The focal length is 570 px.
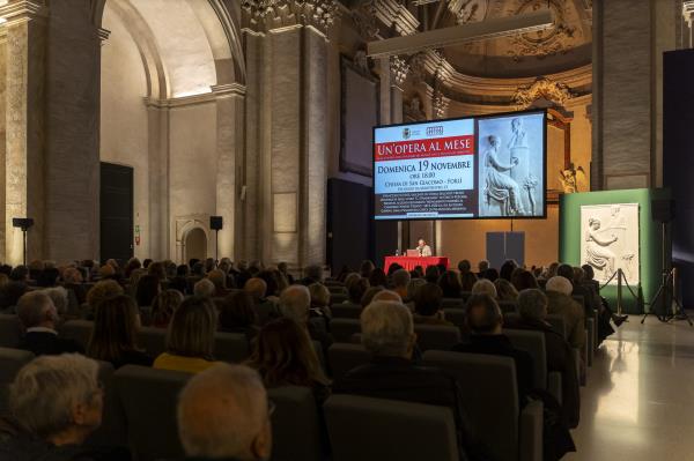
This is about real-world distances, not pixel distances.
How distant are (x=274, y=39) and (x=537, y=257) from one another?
1316 cm

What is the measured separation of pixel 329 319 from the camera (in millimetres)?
4242

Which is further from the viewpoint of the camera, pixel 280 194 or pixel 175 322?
pixel 280 194

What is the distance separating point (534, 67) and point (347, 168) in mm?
10707

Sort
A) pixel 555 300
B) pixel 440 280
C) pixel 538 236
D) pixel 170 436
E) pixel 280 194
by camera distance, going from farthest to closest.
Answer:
pixel 538 236 > pixel 280 194 > pixel 440 280 > pixel 555 300 > pixel 170 436

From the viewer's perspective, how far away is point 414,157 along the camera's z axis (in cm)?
1206

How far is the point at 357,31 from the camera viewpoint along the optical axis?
15.4 metres

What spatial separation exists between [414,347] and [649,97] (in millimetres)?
9644

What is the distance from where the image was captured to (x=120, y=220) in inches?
599

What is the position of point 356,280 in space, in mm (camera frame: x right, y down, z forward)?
(92, 464, 5324)

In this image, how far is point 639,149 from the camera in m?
10.5

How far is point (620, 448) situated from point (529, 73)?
66.2 ft

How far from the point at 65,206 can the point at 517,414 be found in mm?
9488

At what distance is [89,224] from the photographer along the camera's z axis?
10422 millimetres

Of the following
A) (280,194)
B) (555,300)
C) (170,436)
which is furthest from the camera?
(280,194)

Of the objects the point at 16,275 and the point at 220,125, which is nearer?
the point at 16,275

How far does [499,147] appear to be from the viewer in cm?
1112

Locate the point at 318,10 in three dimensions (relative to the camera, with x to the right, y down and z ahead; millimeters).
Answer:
(-666, -5165, 13422)

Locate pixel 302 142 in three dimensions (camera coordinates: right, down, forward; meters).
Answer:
(-1.04, -2.05, 13.29)

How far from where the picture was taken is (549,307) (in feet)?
15.5

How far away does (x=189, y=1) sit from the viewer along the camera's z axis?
13.8 meters

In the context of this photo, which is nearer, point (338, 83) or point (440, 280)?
point (440, 280)

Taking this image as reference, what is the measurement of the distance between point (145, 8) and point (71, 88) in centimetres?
572
